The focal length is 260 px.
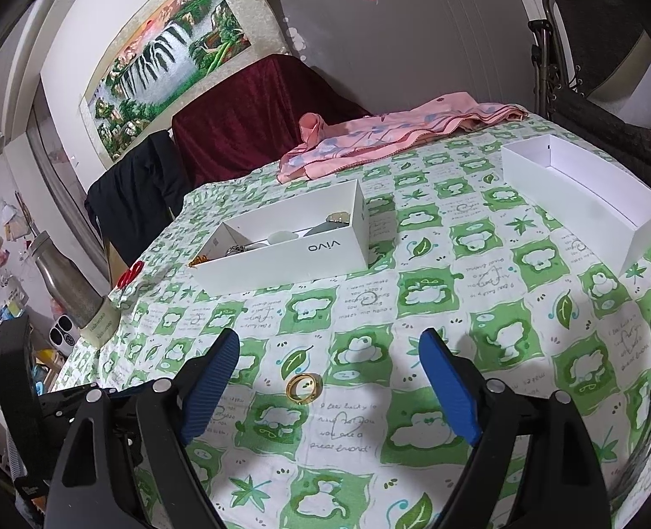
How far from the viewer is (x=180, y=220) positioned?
0.619m

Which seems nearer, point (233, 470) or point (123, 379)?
point (233, 470)

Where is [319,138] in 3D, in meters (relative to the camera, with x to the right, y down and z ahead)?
(-0.015, -0.309, 0.594)

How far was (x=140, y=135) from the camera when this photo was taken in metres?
0.862

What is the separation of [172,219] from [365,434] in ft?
3.417

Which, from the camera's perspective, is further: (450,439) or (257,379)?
(257,379)

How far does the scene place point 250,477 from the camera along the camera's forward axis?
11.3 centimetres

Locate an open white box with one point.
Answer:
(584, 197)

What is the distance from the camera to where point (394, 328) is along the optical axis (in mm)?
165

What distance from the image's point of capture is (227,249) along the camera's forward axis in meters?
0.326

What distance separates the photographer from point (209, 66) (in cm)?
64.6

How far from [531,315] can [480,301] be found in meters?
0.038

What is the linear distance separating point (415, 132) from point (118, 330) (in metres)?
0.592

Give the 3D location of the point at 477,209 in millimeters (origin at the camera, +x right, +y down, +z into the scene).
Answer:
(147, -53, 220)

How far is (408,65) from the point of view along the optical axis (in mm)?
584

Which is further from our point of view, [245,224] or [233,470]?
[245,224]

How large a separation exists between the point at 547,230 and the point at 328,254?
196mm

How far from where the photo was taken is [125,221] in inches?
32.48
